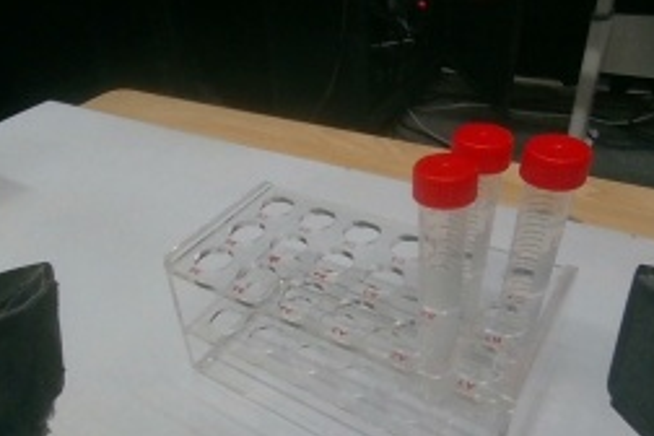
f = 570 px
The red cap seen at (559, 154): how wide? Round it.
2 centimeters
